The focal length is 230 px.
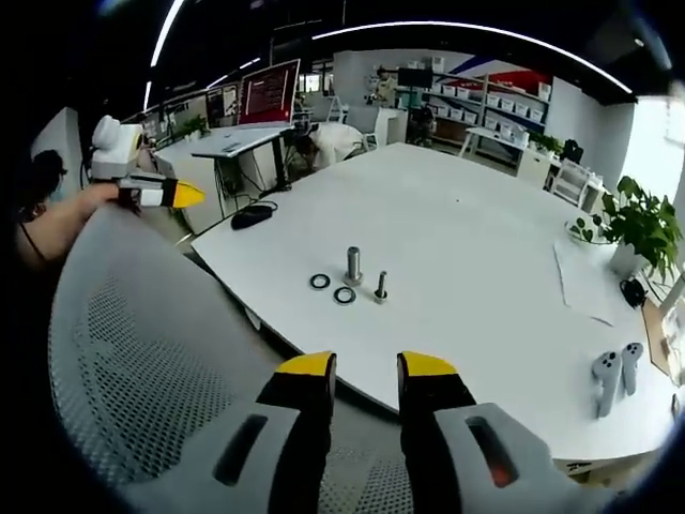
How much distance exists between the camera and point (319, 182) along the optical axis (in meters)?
0.716

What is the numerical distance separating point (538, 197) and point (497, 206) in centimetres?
39.0

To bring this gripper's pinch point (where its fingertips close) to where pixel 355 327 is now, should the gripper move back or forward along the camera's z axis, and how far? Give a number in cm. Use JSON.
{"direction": "forward", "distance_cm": 19.1}

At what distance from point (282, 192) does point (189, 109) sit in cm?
517.1

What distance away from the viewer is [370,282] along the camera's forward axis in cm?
38.6

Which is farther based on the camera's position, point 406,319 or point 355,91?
point 355,91

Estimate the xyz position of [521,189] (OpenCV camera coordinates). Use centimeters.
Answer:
(75.7, -31.0, 80.6)

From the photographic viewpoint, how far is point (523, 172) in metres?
2.200

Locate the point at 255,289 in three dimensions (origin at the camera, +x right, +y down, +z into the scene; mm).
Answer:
(-179, 58, 368)

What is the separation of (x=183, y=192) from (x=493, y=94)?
224.61 inches

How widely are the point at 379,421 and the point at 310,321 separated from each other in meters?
0.174

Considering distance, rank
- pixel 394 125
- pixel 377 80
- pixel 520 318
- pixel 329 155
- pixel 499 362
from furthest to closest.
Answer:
pixel 377 80 → pixel 394 125 → pixel 329 155 → pixel 520 318 → pixel 499 362

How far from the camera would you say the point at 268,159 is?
2.200 m

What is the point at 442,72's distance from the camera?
3798 mm

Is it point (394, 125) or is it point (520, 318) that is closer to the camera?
point (520, 318)

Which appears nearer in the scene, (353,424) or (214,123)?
(353,424)

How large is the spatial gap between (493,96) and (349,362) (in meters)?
5.685

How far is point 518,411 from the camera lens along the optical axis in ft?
0.637

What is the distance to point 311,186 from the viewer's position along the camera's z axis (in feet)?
2.256

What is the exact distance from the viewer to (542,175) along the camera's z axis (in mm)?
2030

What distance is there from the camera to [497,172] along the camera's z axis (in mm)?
936

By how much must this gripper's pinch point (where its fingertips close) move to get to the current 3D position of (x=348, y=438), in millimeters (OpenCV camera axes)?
(-21, 149, 66)

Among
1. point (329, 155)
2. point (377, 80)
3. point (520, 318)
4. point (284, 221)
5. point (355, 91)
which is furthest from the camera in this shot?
point (355, 91)

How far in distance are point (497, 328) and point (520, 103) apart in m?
5.469

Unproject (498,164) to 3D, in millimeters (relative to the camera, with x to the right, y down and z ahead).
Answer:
(2949, -1924, 3783)

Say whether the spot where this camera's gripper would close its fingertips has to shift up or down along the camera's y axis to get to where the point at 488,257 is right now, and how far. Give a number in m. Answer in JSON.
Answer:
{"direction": "up", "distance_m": 0.053}

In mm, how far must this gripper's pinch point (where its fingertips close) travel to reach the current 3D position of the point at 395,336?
192
